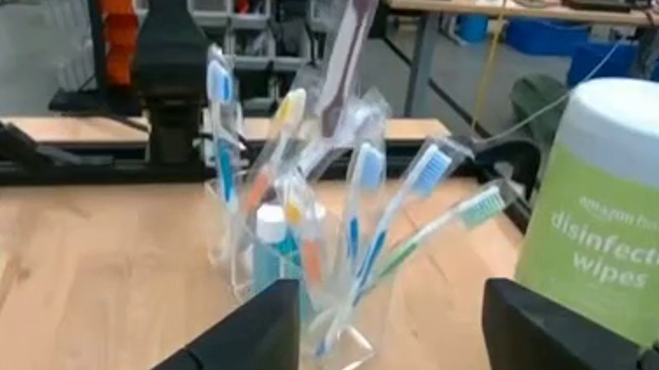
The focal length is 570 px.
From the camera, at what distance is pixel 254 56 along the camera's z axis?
88.47 inches

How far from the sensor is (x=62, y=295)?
0.455 metres

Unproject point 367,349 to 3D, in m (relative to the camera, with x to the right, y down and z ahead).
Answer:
(0.030, 0.128, 0.432)

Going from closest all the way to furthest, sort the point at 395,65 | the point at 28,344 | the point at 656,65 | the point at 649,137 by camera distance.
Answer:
the point at 649,137 → the point at 28,344 → the point at 656,65 → the point at 395,65

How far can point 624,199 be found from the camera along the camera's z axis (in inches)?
12.58

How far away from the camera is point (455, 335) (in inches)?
17.88

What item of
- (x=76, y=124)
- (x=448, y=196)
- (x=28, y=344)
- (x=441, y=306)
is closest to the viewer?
(x=28, y=344)

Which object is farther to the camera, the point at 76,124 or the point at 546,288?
the point at 76,124

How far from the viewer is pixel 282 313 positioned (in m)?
0.087

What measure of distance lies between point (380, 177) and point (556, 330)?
10.17 inches

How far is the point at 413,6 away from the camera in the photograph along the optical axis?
84.46 inches

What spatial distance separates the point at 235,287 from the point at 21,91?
2954 mm

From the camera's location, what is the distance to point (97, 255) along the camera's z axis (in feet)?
1.665

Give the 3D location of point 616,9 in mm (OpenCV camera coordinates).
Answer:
(1209, -738, 2373)

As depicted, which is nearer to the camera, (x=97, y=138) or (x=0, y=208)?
(x=0, y=208)

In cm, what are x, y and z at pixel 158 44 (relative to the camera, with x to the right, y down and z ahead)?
(-17.1, -14.0, 56.8)

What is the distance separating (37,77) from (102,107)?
822mm

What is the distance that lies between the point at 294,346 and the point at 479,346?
15.13 inches

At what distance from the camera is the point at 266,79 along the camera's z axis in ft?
7.589

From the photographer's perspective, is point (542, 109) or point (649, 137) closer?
point (649, 137)

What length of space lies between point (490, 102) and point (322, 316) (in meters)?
3.281

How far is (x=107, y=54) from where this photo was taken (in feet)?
8.219

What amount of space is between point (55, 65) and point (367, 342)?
3.410m
